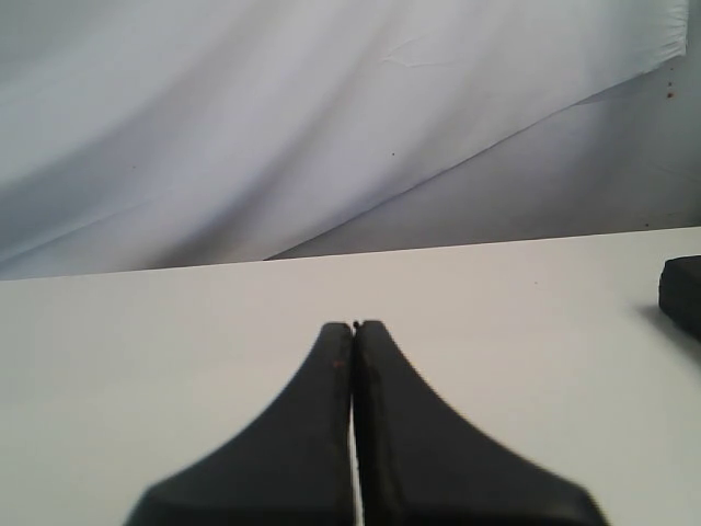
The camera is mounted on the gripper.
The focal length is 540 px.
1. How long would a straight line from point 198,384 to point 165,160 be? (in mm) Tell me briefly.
roughly 537 millimetres
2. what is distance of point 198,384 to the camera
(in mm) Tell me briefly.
I'd say 480 millimetres.
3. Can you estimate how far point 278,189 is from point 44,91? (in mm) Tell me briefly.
Close to 396 millimetres.
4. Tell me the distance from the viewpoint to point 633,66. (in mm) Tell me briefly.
Its depth is about 957 millimetres.
